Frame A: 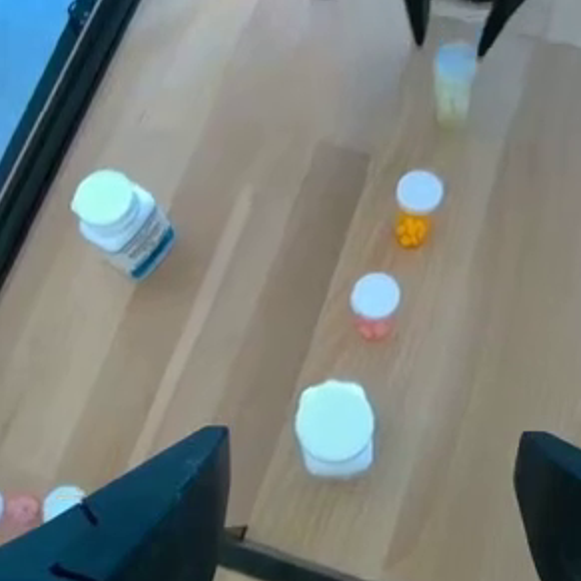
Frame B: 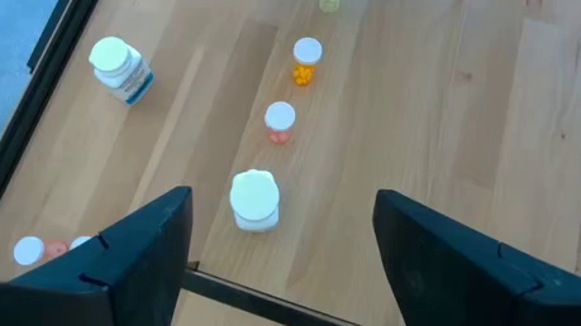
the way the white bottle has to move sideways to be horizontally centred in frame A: right.
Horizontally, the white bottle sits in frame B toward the left.
